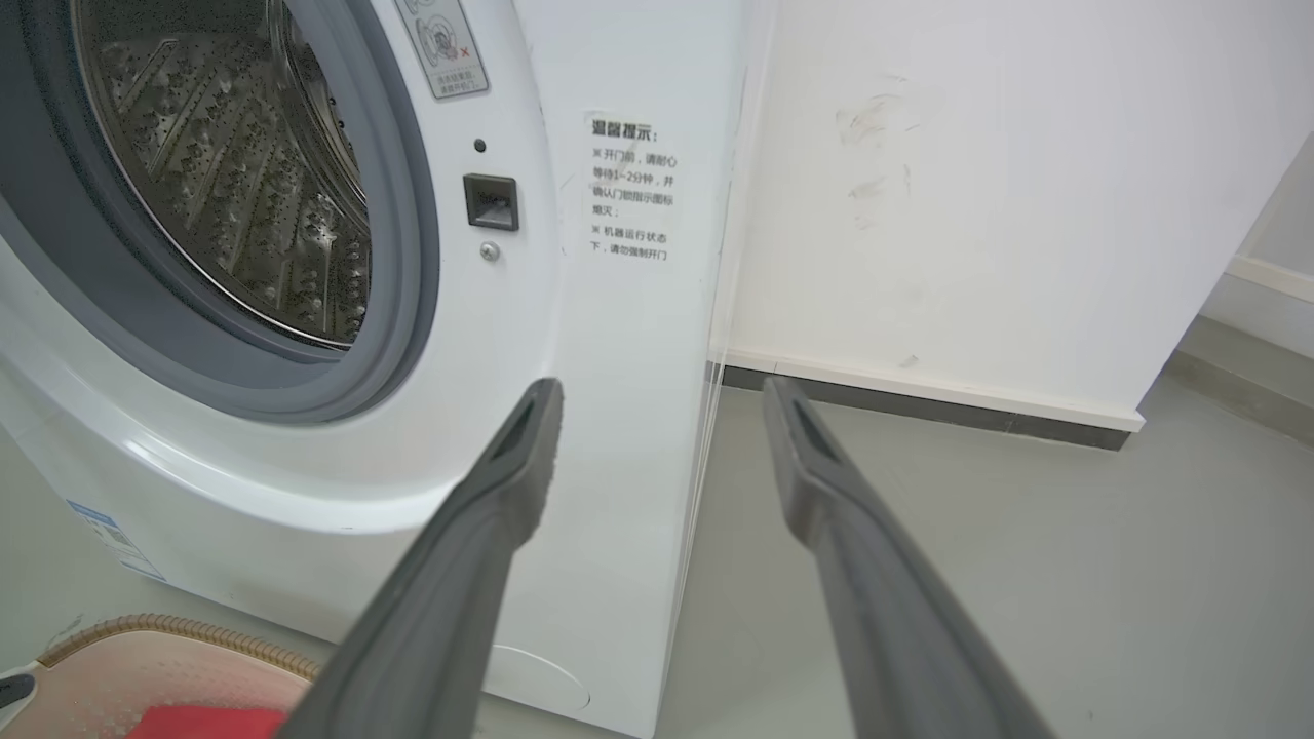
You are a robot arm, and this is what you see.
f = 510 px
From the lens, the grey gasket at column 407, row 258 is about 234 mm away.
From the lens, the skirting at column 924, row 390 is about 825 mm away.
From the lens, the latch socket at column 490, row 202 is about 213 mm away.
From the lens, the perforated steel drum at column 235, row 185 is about 540 mm away.
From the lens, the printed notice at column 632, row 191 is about 177 mm away.
